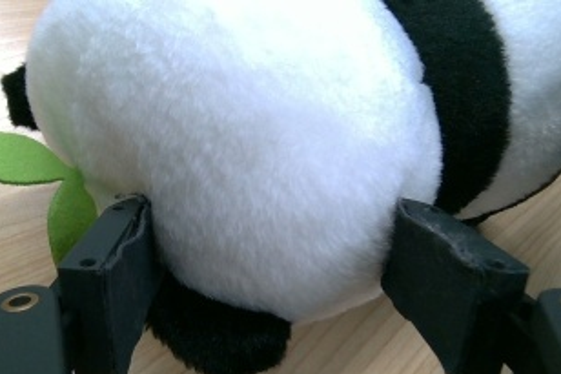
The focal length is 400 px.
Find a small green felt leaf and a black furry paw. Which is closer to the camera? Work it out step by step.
Small green felt leaf: at (6, 155), depth ≈ 12.7 cm
Black furry paw: at (228, 342), depth ≈ 8.8 cm
Comparison: 8.8 < 12.7
Answer: black furry paw
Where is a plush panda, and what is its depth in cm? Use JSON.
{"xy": [279, 114], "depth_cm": 9.5}
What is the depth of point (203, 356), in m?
0.089
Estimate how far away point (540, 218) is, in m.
0.249
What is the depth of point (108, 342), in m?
0.070
